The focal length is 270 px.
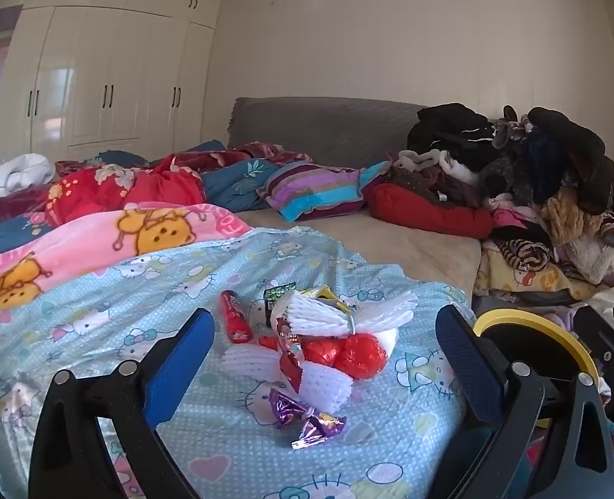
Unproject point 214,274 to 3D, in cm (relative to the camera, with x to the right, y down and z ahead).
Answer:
(-16.8, 4.6, 47.3)

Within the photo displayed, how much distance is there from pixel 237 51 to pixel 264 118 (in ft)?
3.586

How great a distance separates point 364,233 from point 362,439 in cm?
68.5

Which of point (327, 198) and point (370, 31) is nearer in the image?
point (327, 198)

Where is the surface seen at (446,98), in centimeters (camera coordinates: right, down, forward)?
(93.1, -101.5, 144.5)

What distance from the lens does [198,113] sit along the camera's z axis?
8.710ft

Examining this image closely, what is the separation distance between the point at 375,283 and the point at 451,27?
6.441 feet

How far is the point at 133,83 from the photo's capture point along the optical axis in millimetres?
1859

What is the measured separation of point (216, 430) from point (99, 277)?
1.206ft

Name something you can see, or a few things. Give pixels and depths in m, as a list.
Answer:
- light blue cat-print sheet (243, 456): 0.190 m
- red crinkled wrapper (362, 355): 0.267 m
- red tube-shaped pack (235, 316): 0.360 m

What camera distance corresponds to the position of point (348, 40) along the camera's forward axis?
1.650 meters

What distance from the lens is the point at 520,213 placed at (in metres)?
0.809

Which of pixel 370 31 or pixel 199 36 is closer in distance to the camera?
pixel 370 31

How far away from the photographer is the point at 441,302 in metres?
0.460

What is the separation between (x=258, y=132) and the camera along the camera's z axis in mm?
2043

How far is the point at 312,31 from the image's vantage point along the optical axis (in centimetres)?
177.0

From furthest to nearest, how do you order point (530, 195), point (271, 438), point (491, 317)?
point (530, 195) → point (491, 317) → point (271, 438)

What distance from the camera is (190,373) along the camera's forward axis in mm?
85
